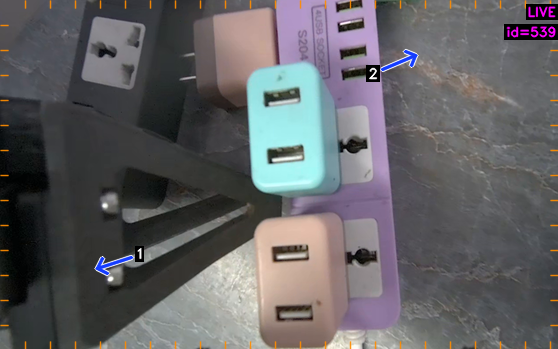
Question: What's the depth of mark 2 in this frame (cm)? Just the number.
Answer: 16.1

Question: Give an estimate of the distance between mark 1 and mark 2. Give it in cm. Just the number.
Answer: 16.9

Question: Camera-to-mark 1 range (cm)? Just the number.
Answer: 9.6

